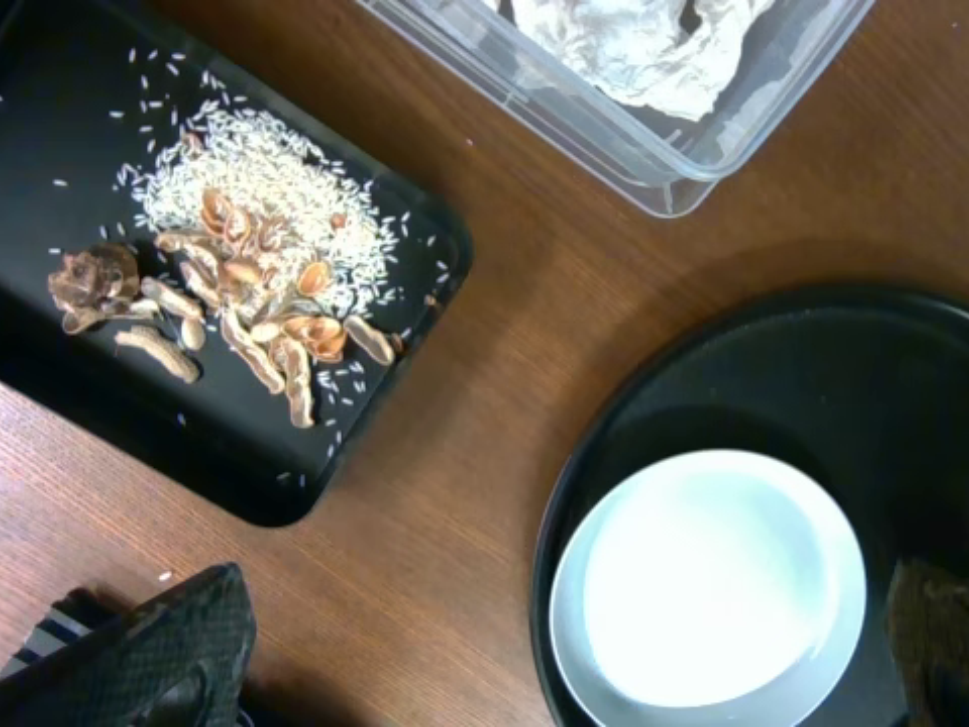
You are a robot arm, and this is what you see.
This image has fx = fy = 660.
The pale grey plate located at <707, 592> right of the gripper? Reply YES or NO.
YES
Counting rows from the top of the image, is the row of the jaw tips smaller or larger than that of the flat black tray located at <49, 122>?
Larger
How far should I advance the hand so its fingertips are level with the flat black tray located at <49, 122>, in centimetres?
Approximately 27.7 cm
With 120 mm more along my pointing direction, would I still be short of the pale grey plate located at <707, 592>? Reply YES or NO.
YES
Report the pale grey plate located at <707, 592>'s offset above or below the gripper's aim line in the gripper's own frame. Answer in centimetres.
Down: 22.2 cm
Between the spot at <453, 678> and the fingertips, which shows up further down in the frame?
The spot at <453, 678>
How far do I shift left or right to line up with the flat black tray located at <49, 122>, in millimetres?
Left: 266 mm
